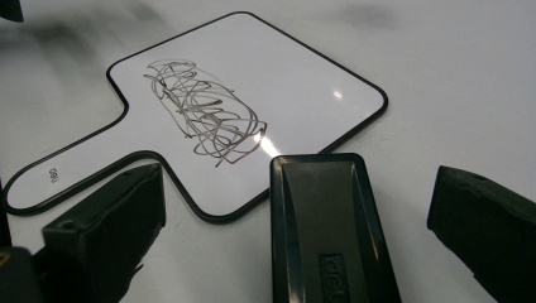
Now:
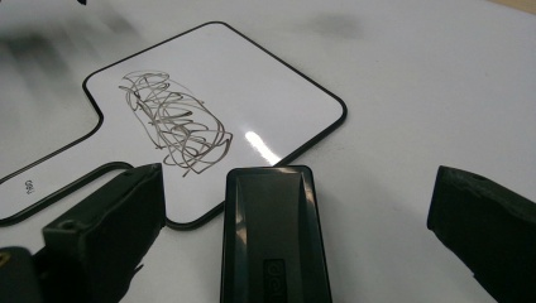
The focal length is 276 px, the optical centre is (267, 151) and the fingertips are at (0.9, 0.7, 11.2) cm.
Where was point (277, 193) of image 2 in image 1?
[328, 183]
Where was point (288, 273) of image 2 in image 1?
[349, 269]
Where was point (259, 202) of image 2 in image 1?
[309, 193]
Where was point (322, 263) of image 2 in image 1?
[386, 259]
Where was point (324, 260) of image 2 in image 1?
[387, 256]
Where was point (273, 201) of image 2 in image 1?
[324, 191]
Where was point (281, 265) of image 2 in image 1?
[339, 261]
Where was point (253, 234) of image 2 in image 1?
[304, 226]
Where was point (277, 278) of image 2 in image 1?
[336, 275]
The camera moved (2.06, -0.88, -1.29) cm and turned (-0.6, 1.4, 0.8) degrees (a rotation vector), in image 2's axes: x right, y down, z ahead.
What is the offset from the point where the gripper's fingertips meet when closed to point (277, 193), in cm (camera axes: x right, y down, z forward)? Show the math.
Match in image 1: (328, 183)
Lens distortion: small
Corrected for the turn = (328, 183) rotated by (0.6, -1.4, -0.8) degrees = (321, 179)
Shift in x = 321 - 277 = 44 px
Pixels from centre = 321 - 267 = 54 px
Depth = (focal length * move right - pixels from centre * move ahead) / shift = (276 * 2.06 - 54 * (-1.29)) / 44 = (568.56 - (-69.66)) / 44 = 638.22 / 44 = 14.5 cm
Right of the camera = (x - centre x) * depth / focal length = (277 - 267) * 14.5 / 276 = 0.5 cm
Down from the camera = (y - centre y) * depth / focal length = (193 - 151) * 14.5 / 276 = 2.2 cm
From the fingertips = (right, down, depth) - fingertips = (0.5, 2.2, 14.5) - (0.9, 0.7, 11.2) = (-0.4, 1.5, 3.3) cm
Between the fingers? no
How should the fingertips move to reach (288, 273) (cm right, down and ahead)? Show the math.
Match in image 1: (349, 269)
Lens distortion: small
Corrected for the turn = (349, 269) rotated by (0.6, -1.4, -0.8) degrees = (343, 264)
Shift in x = 343 - 288 = 55 px
Pixels from centre = 343 - 267 = 76 px
Depth = (focal length * move right - pixels from centre * move ahead) / shift = (276 * 2.06 - 76 * (-1.29)) / 55 = (568.56 - (-98.04)) / 55 = 666.6 / 55 = 12.1 cm
Right of the camera = (x - centre x) * depth / focal length = (288 - 267) * 12.1 / 276 = 0.9 cm
Down from the camera = (y - centre y) * depth / focal length = (273 - 151) * 12.1 / 276 = 5.3 cm
From the fingertips = (right, down, depth) - fingertips = (0.9, 5.3, 12.1) - (0.9, 0.7, 11.2) = (0.0, 4.6, 0.9) cm
Between the fingers? no
